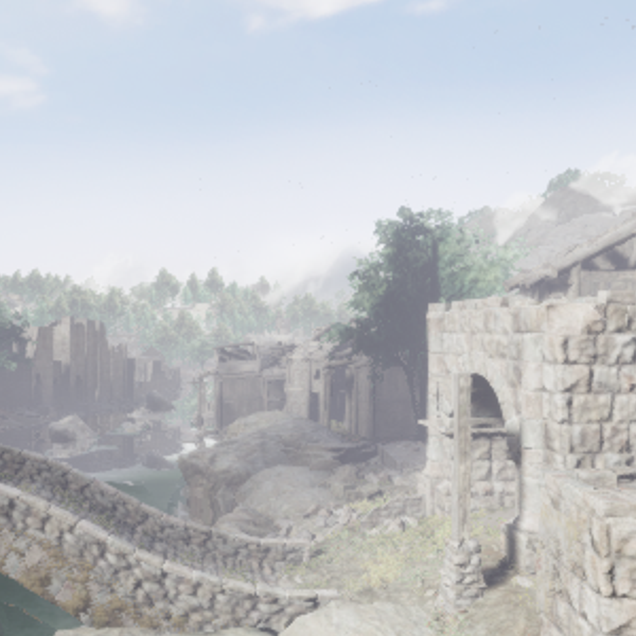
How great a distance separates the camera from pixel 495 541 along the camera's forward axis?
58.4ft

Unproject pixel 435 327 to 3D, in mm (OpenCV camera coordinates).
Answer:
(3377, 353, 21373)

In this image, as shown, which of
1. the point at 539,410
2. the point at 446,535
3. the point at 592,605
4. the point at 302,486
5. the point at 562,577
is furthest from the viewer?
the point at 302,486

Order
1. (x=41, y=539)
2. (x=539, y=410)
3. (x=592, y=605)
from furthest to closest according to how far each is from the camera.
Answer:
1. (x=539, y=410)
2. (x=41, y=539)
3. (x=592, y=605)

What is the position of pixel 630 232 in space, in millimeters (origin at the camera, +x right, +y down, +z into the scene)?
(11655, -3202, 28217)

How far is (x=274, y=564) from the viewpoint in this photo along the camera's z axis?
750 inches

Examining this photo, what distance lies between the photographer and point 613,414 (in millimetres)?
15352

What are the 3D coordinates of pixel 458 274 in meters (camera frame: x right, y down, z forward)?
(7.20, -2.22, 38.01)

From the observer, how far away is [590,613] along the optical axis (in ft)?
31.7

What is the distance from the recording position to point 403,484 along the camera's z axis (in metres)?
26.2

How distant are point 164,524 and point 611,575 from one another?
1249 centimetres

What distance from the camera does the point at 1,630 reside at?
655 inches

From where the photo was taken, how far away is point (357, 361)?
5076cm

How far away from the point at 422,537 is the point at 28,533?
10383 millimetres

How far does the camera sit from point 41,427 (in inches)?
2751

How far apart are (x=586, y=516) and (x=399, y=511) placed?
1171 centimetres

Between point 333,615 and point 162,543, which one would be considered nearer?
point 333,615

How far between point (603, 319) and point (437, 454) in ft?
24.8

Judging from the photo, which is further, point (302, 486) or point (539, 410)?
point (302, 486)

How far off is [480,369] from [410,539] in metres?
4.97

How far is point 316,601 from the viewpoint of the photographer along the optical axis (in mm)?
15504

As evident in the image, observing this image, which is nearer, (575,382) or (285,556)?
(575,382)

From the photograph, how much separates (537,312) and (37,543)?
12.3m
